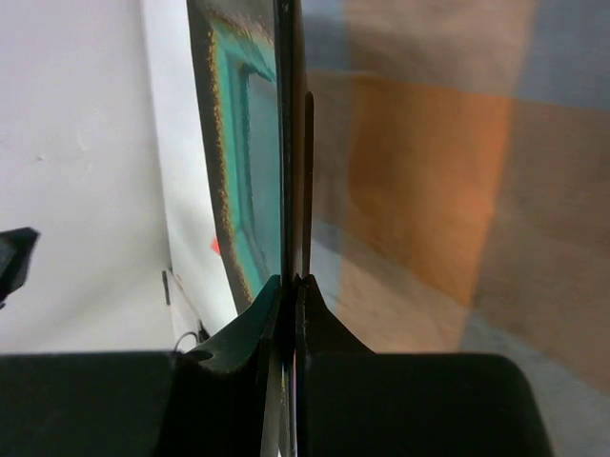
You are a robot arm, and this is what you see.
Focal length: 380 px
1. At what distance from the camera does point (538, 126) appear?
Approximately 14.1 centimetres.
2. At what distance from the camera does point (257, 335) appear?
Approximately 8.4 centimetres.
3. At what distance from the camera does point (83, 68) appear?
Approximately 57.9 centimetres.
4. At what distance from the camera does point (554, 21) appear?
Approximately 12.9 centimetres.
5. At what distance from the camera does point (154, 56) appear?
Approximately 58.3 centimetres.
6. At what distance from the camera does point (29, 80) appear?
Approximately 55.1 centimetres.
